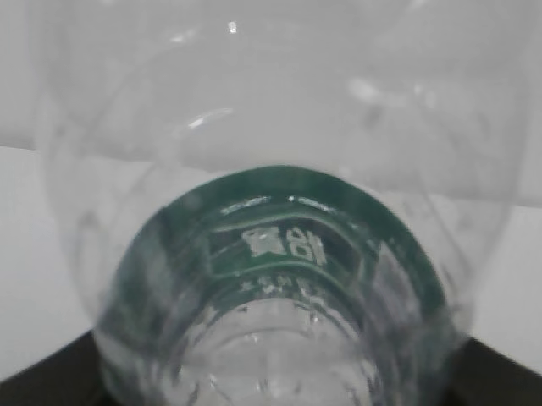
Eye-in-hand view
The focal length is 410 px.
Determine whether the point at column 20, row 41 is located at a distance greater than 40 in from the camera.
no
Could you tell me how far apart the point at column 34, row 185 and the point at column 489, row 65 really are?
17.0 in
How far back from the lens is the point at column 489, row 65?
15.0 in
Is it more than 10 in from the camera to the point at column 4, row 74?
yes
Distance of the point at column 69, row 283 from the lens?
11.2 in
